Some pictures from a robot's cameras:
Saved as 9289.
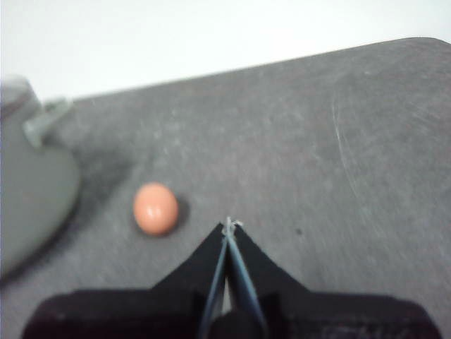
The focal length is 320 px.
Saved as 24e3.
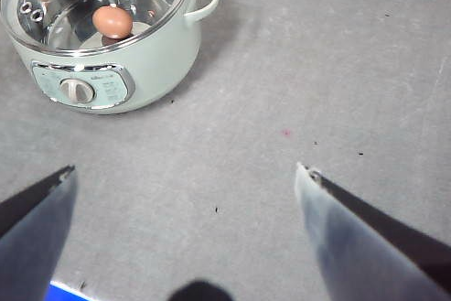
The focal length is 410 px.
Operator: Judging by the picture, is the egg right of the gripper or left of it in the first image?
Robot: left
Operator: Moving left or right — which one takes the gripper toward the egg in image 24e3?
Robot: left
